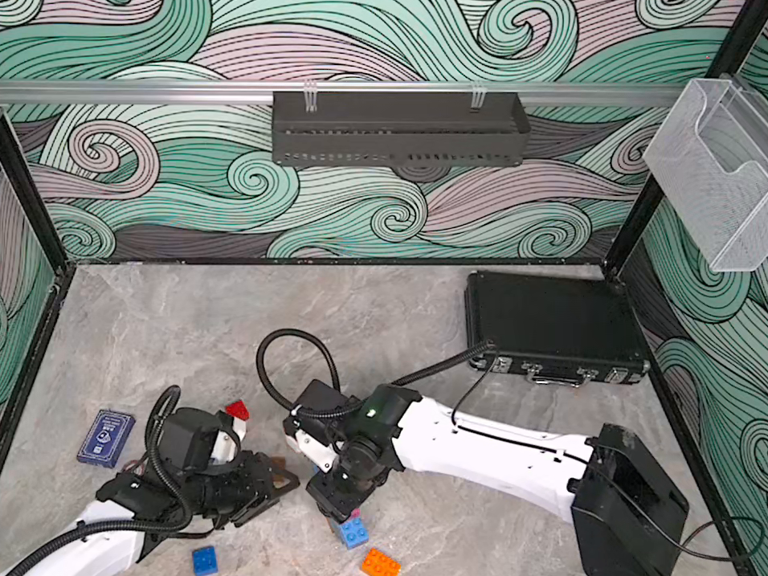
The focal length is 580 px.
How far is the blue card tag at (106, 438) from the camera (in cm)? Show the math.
Physical span ~ 9.4 cm
Edge pixels: (95, 465), (116, 410)
Span in pixels = sqrt((116 - 95)**2 + (465 - 410)**2) = 59 px
Depth = focal length * physical span / span in pixels = 580 * 9.4 / 59 = 92.4 cm
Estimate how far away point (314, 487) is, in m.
0.74
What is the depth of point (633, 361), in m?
1.00
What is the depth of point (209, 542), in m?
0.86
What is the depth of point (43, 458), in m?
0.95
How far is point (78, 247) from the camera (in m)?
1.25
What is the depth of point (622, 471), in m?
0.52
